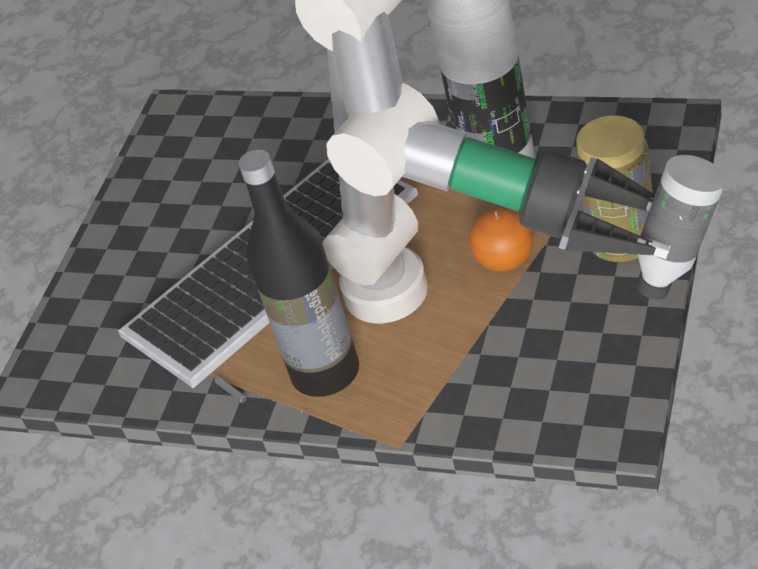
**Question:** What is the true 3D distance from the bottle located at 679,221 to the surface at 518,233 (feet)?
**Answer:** roughly 1.2 ft

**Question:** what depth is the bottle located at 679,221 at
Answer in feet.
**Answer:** About 4.3 ft.

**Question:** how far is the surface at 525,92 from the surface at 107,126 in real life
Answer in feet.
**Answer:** About 2.9 ft.

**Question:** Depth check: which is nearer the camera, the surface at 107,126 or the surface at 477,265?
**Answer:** The surface at 477,265 is the nearer one.

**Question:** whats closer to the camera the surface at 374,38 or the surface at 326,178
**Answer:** The surface at 374,38 is closest.

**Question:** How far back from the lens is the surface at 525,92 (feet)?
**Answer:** 10.0 ft or so.

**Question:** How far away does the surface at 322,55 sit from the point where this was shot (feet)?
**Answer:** It's 10.7 ft away.

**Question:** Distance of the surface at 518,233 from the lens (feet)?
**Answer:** The camera is 5.5 ft from the surface at 518,233.

